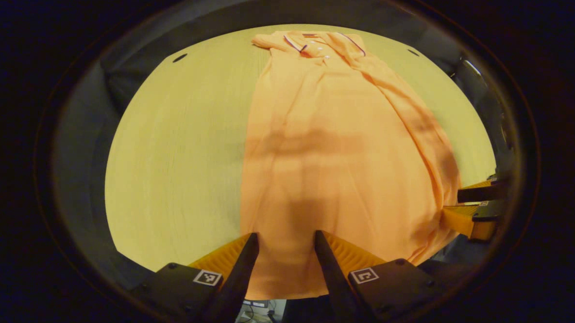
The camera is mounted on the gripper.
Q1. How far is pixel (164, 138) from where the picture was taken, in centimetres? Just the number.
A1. 18.0

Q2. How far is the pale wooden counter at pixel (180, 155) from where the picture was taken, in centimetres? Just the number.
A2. 16.6

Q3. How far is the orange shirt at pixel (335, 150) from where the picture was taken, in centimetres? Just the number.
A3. 15.3

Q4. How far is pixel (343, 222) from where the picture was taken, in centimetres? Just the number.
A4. 12.9

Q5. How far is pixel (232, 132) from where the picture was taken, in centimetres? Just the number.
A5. 17.1

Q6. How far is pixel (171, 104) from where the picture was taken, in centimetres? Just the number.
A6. 21.0

